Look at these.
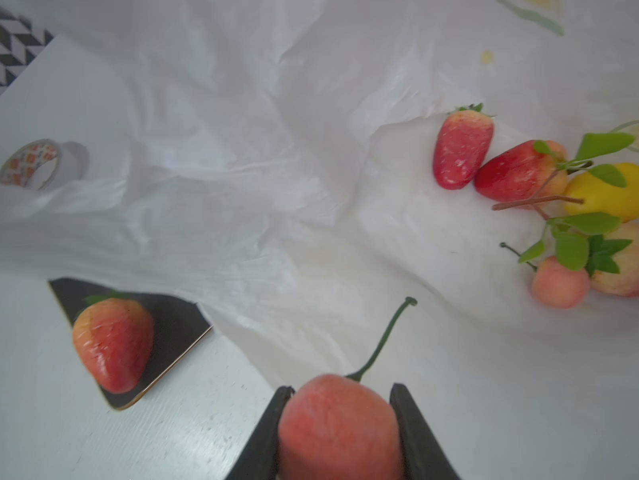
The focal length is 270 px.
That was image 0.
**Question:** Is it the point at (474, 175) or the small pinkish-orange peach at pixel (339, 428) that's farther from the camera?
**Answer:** the point at (474, 175)

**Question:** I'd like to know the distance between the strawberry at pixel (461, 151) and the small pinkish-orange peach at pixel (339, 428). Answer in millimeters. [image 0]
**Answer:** around 271 millimetres

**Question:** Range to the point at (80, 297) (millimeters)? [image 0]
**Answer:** around 291 millimetres

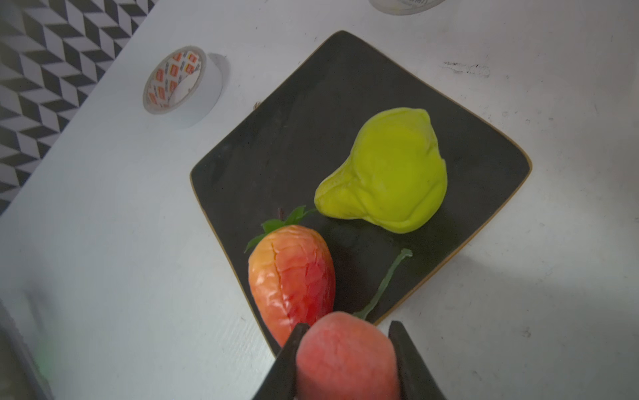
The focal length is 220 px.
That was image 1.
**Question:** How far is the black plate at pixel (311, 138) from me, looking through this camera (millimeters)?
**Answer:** around 199 millimetres

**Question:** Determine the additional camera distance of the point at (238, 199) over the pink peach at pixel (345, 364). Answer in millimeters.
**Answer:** around 134 millimetres

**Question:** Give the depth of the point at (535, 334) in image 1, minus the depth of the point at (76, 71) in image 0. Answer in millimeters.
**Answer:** -340 millimetres

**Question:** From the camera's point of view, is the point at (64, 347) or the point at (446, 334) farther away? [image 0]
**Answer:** the point at (64, 347)

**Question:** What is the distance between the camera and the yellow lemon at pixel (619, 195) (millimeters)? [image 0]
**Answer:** around 210 millimetres

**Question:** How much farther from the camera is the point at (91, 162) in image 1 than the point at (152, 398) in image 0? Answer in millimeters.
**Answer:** 54 millimetres

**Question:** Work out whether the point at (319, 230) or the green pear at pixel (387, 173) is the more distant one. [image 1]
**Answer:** the point at (319, 230)

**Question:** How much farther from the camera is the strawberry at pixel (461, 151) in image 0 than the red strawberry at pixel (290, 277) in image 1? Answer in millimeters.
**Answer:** 149 millimetres

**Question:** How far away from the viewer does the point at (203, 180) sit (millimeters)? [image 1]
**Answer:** around 220 millimetres

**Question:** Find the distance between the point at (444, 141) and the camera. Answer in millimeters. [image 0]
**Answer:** around 273 millimetres

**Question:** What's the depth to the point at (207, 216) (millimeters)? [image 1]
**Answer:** around 204 millimetres

